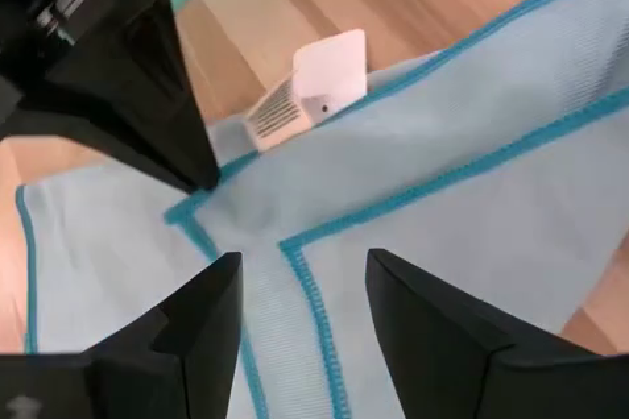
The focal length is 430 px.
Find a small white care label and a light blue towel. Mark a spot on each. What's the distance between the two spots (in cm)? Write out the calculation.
Small white care label: pixel (325, 86), depth ≈ 19.6 cm
Light blue towel: pixel (483, 171), depth ≈ 16.0 cm
Gap across the image ≈ 6.8 cm
Depth gap = 19.6 - 16.0 = 3.6 cm
Distance = √(gap across the image² + depth gap²) = √(6.8² + 3.6²) = 7.7 cm
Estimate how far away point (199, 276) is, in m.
0.089
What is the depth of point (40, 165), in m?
0.290
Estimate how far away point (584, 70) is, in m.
0.150
